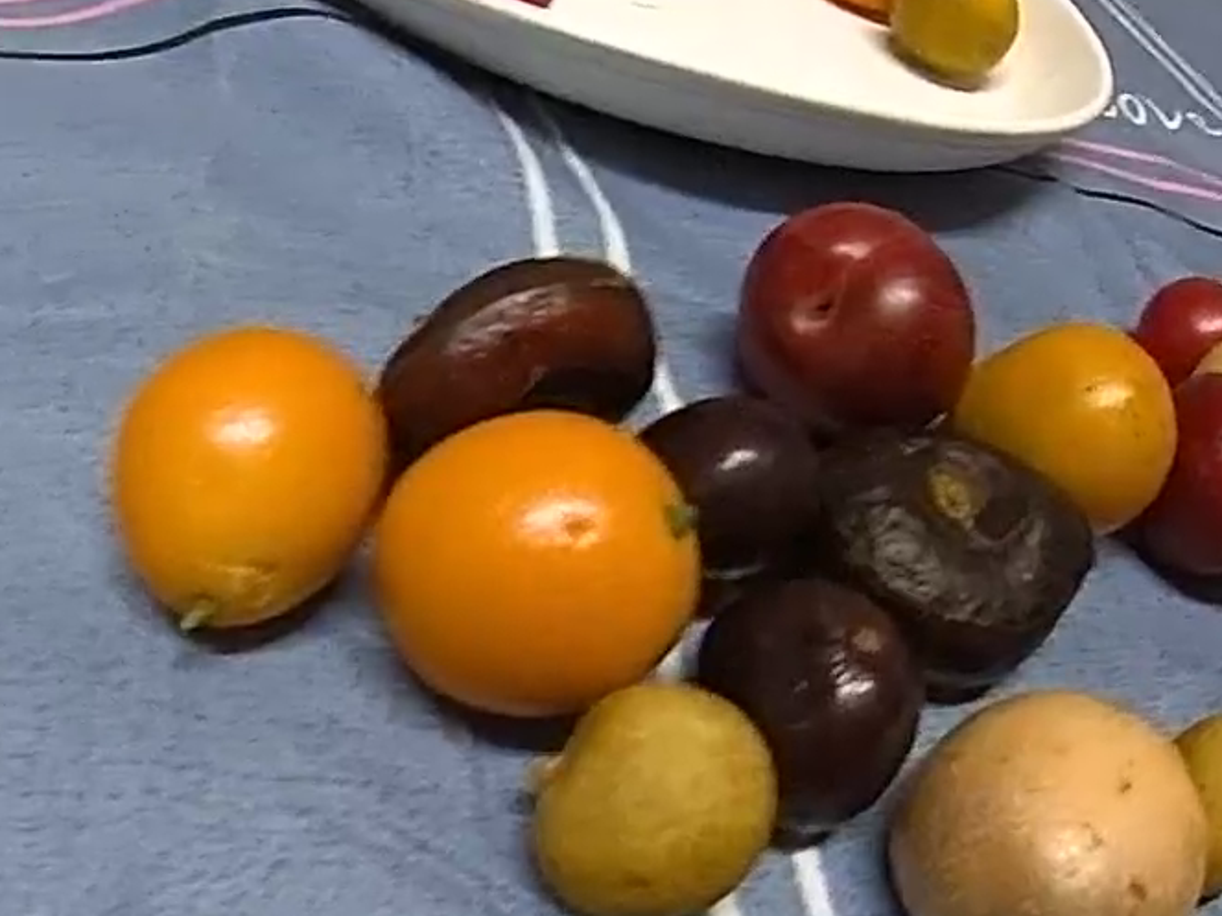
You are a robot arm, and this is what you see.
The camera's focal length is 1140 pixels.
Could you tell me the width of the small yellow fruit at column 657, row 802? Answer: 0.025 m.
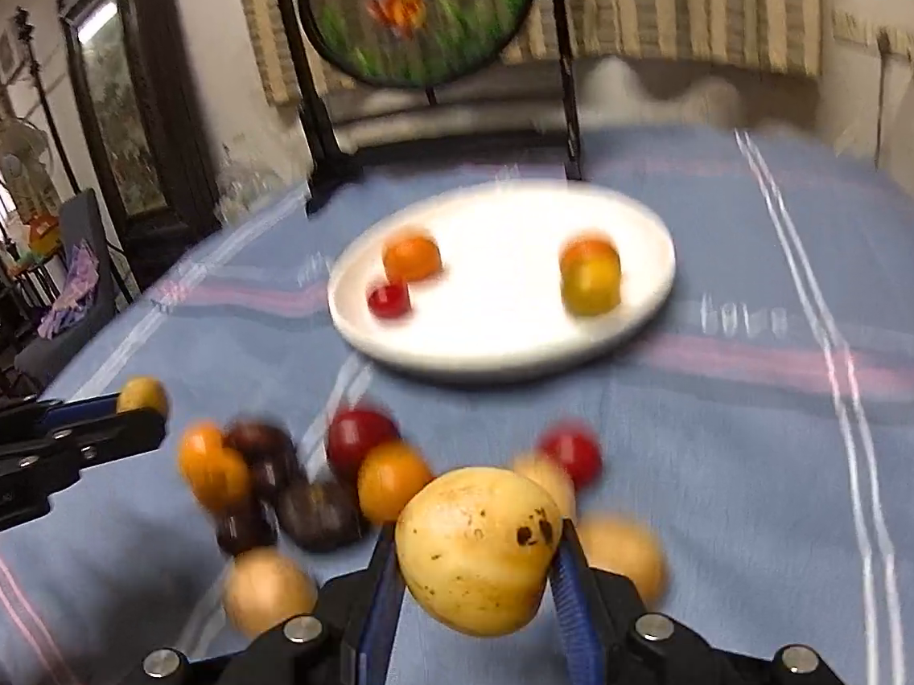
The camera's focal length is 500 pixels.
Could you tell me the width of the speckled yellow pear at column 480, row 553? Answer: 0.034 m.
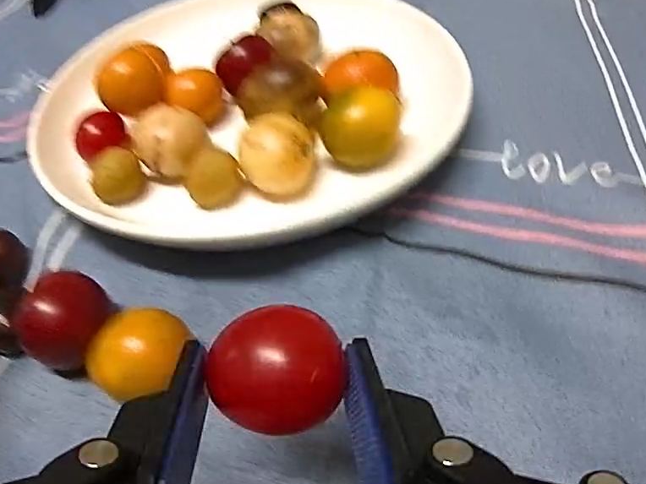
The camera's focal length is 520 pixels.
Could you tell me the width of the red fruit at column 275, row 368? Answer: 0.031 m.
